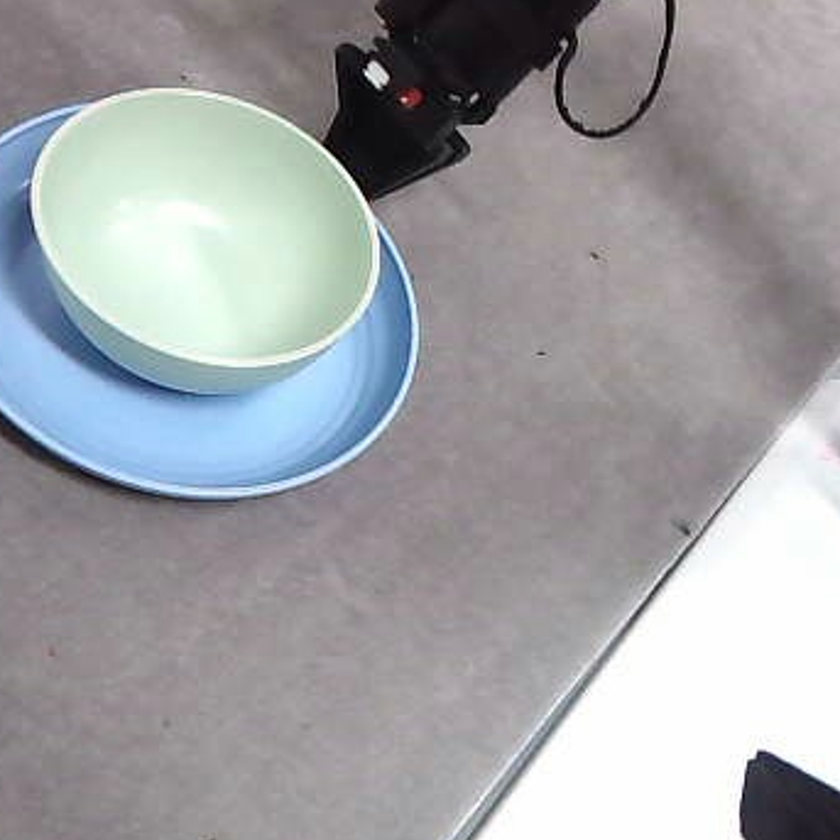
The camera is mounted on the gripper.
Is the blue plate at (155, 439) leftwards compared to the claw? yes
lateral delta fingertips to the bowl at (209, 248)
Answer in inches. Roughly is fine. From here, 2 in left.
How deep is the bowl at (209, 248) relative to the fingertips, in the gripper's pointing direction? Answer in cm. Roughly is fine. Estimated 41 cm.
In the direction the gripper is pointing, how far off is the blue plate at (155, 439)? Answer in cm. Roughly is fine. Roughly 32 cm ahead of the tips.
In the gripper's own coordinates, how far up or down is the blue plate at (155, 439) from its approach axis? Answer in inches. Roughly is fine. Go 2 in down.
